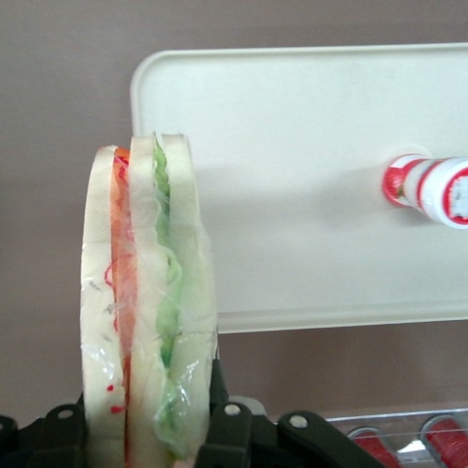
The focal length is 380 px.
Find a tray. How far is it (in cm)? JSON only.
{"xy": [295, 131], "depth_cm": 34.1}
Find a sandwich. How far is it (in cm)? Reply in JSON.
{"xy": [148, 314], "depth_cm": 11.5}
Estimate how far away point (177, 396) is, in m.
0.109
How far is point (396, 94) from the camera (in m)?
0.335
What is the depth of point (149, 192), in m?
0.129
